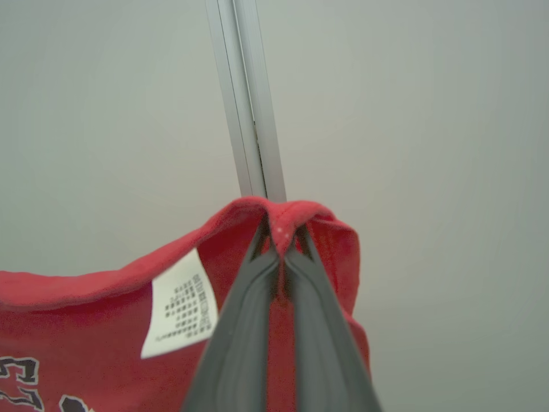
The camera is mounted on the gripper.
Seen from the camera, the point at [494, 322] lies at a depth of 0.391 metres.
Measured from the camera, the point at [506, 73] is 0.362 metres away.
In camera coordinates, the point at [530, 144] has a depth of 0.361 metres.
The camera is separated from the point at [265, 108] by 0.474 metres.
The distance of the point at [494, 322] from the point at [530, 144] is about 0.260 metres.
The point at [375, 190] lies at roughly 0.426 metres from the camera.
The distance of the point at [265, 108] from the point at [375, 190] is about 0.227 metres.
